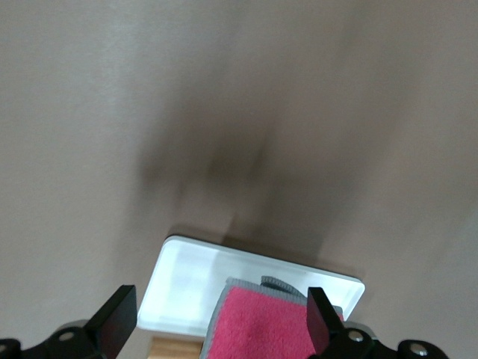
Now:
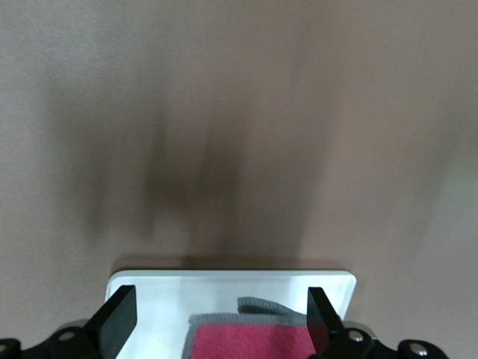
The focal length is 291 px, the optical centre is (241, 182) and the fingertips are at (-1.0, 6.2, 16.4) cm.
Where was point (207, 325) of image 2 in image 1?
[237, 288]
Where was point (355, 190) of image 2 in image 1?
[381, 211]
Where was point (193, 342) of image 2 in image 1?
[225, 297]
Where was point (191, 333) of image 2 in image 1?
[225, 290]
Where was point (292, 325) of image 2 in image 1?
[302, 305]
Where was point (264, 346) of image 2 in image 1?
[276, 314]
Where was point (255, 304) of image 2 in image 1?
[275, 283]
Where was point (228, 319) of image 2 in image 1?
[253, 288]
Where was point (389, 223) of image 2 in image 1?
[406, 245]
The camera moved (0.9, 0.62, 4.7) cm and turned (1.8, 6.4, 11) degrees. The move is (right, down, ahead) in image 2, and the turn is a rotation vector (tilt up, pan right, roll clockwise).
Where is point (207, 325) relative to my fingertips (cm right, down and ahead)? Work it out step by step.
In image 1: (237, 288)
Lens distortion: small
Without the rotation = (237, 288) rotated by (-1.8, -6.4, -11) degrees = (226, 301)
Parallax in y = 301 - 325 = -24 px
Pixels from centre = 301 - 182 = 119 px
Depth = (focal length · move down - pixels from centre · move ahead) / parallax = (291 · 0.62 - 119 · 4.7) / (-24) = (180.42 - 559.3) / (-24) = -378.88 / (-24) = 15.8 cm
Right of the camera = (x - centre x) · depth / focal length = (207 - 241) · 15.8 / 291 = -1.8 cm
Down from the camera = (y - centre y) · depth / focal length = (325 - 182) · 15.8 / 291 = 7.8 cm
Offset = (right, down, depth) - fingertips = (-1.8, 7.8, 15.8) - (-1.0, 6.2, 16.4) = (-0.8, 1.6, -0.6) cm
If I closed now, would that point be between the fingertips? maybe
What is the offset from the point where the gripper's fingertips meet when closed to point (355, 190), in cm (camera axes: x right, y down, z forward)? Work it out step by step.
In image 1: (381, 211)
Lens distortion: small
Without the rotation = (381, 211) rotated by (-1.8, -6.4, -11) degrees = (347, 196)
Parallax in x = 347 - 355 = -8 px, too small to triangulate
Estimated depth ≈ 28.4 cm
Right of the camera ≈ 11.3 cm
Down from the camera ≈ 0.7 cm
Offset = (right, down, depth) - fingertips = (11.3, 0.7, 28.4) - (-1.0, 6.2, 16.4) = (12.3, -5.5, 12.0) cm
If I closed now, would that point be between the fingertips? no
